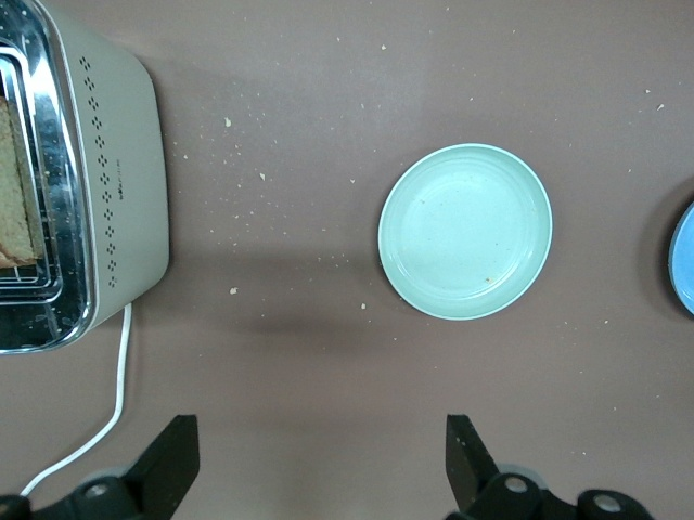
- Measured from the camera, what are the coordinates of the toaster along x right, y down, z forward? Please use centimetres.
= -18.0, -10.8, 27.7
- Give me the signed offset of the slice from the camera along each of the axes x right, y down, z forward, in centimetres.
= -20.9, -0.7, 26.1
